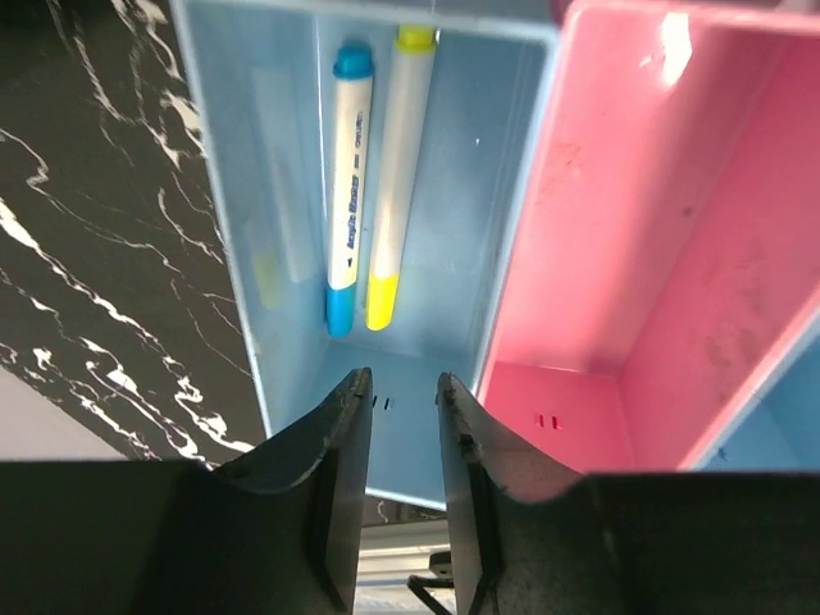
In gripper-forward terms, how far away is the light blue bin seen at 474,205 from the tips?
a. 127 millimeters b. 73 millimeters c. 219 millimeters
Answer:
b. 73 millimeters
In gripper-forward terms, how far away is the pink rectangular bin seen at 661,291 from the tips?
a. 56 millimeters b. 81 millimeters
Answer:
a. 56 millimeters
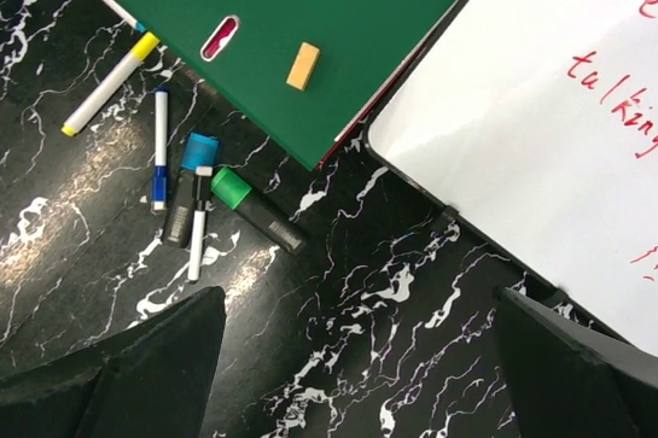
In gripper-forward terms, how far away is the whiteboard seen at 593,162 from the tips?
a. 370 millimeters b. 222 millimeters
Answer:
b. 222 millimeters
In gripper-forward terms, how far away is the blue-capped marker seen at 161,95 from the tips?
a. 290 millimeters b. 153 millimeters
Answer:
a. 290 millimeters
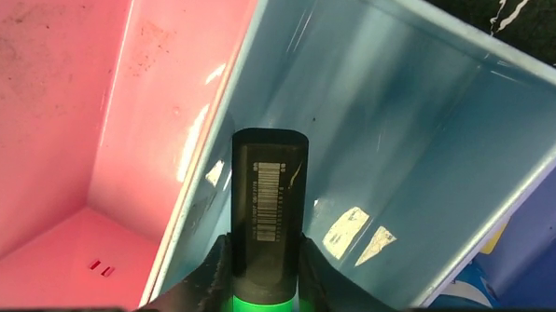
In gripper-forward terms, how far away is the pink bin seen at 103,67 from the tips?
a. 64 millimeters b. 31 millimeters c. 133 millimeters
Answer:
a. 64 millimeters
